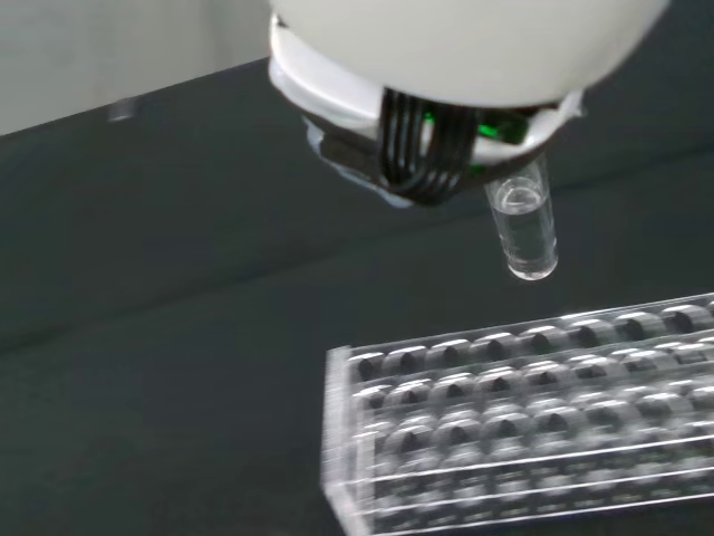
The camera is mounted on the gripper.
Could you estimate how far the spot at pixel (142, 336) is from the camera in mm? 529 millimetres
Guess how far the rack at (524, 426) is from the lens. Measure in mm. 404 millimetres
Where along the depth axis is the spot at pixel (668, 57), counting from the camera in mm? 616 millimetres
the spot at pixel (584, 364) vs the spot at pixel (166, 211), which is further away The spot at pixel (166, 211)
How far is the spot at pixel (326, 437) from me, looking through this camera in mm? 437 millimetres
